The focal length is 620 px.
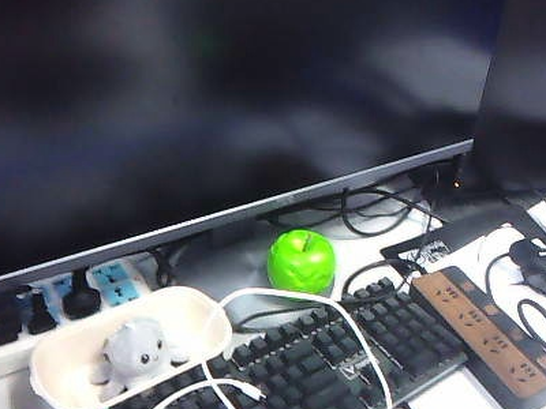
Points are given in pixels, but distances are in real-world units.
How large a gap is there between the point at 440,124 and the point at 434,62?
0.096 m

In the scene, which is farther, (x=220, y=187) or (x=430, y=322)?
(x=430, y=322)

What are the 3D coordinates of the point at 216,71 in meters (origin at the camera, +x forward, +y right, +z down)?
(0.555, -0.051, -0.119)

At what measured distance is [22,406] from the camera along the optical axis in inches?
24.12

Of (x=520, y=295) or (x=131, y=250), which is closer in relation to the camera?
(x=131, y=250)

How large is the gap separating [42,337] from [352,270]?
0.379m

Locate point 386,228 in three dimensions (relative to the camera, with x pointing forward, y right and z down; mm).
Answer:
(888, 165, 35)

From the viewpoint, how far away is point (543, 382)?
62.7 cm

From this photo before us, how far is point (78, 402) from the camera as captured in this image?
1.965 feet

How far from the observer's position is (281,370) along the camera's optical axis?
0.617 metres

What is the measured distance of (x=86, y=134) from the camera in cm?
52.1

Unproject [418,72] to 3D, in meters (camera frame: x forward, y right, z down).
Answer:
(0.699, 0.166, -0.151)

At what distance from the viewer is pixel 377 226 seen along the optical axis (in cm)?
89.4

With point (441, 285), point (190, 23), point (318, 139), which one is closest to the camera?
point (190, 23)

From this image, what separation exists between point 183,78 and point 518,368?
44.7 cm

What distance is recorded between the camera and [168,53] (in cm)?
52.2

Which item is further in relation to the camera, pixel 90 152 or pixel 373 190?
pixel 373 190

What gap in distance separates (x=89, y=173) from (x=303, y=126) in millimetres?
224

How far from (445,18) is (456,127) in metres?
0.163

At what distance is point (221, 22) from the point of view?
0.533 m

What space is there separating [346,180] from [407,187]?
28.5 centimetres

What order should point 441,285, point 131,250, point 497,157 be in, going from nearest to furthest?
point 131,250 → point 441,285 → point 497,157

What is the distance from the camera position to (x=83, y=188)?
0.547 metres
